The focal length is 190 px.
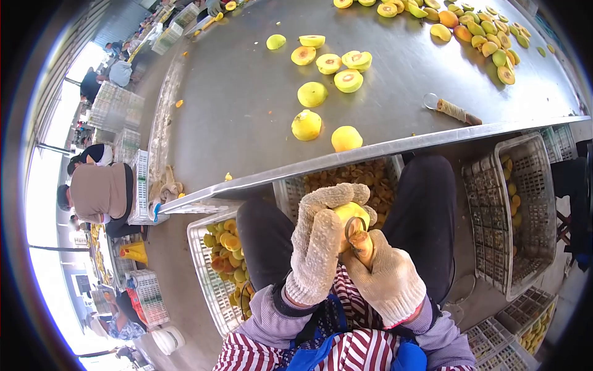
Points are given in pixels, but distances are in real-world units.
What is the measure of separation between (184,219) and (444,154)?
4.893 ft

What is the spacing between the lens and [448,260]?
0.255 meters

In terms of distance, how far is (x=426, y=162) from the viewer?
0.891 ft

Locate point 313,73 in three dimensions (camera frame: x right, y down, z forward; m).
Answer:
(0.004, -0.282, 0.414)

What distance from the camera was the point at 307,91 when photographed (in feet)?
1.216

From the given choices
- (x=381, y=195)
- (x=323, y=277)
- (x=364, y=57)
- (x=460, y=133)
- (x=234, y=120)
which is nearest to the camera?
(x=323, y=277)

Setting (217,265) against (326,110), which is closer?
(326,110)

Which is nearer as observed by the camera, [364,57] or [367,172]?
[364,57]

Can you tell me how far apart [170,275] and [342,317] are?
4.873 ft

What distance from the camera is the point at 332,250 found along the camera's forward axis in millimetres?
167

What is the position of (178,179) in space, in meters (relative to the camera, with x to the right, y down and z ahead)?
(-0.446, -0.024, 0.520)

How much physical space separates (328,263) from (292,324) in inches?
5.56

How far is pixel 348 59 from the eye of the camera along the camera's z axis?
0.345 meters

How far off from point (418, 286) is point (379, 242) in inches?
3.21

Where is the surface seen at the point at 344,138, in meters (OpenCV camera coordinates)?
(0.060, -0.089, 0.340)

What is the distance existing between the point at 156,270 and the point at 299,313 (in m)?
1.761

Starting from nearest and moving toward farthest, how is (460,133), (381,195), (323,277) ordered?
(323,277)
(460,133)
(381,195)

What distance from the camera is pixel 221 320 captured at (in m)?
0.597

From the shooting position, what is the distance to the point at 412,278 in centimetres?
18.6

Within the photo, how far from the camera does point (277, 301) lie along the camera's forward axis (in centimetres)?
21.6

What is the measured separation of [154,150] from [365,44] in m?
0.858

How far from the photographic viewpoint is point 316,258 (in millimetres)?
172
